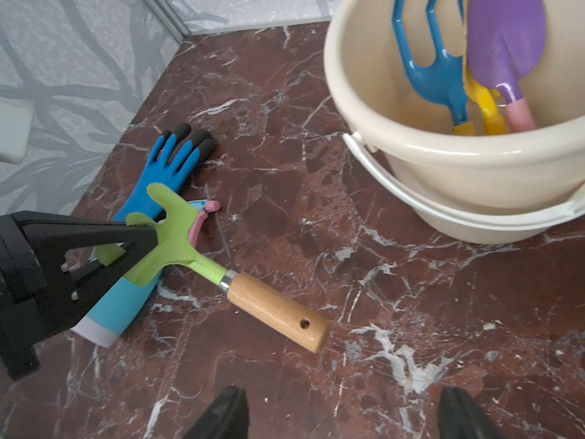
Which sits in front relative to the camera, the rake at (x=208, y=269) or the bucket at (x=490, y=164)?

bucket

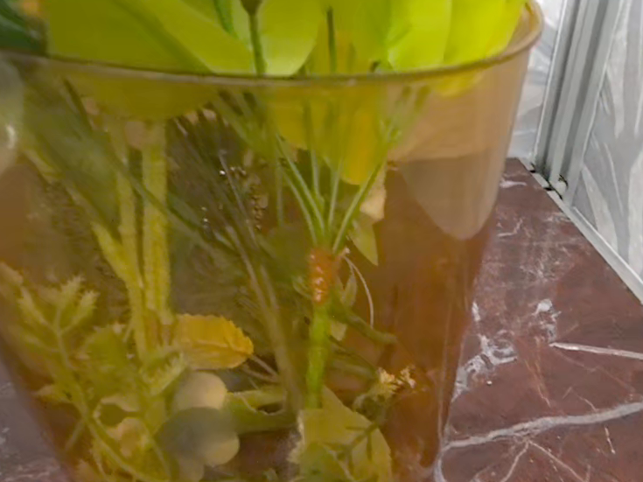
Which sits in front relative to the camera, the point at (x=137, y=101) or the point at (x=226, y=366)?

point at (x=137, y=101)

